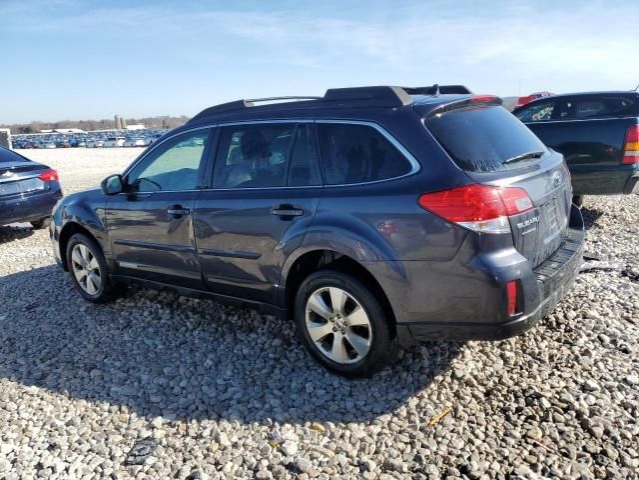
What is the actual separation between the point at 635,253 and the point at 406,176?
4.02 meters

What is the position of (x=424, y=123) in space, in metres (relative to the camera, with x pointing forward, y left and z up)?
(3.17, -0.62, 0.68)

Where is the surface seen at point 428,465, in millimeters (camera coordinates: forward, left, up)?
(2748, -555, -1143)

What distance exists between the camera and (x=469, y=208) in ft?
9.46

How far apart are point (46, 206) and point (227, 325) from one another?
218 inches

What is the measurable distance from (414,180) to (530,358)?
1.55 meters

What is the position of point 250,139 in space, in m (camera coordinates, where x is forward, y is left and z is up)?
(3.99, 0.51, 0.74)

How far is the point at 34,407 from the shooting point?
3.54m

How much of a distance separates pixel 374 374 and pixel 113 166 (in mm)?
23333

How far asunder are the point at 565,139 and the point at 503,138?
4.47 meters

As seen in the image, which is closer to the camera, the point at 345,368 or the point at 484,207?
the point at 484,207

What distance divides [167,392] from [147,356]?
0.60 metres

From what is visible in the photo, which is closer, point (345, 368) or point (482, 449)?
point (482, 449)

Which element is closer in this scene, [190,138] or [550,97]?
[190,138]

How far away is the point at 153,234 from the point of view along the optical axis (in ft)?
14.8

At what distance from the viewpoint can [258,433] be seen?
3113 millimetres

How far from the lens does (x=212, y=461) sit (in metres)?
2.91

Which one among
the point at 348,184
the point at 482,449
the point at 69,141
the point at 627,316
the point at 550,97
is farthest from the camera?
the point at 69,141

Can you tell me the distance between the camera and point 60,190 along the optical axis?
29.2 feet

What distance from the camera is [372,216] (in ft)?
10.4

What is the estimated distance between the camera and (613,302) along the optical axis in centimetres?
438

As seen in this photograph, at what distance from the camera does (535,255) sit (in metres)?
3.16

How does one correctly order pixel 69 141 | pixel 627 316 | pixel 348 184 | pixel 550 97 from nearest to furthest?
pixel 348 184, pixel 627 316, pixel 550 97, pixel 69 141
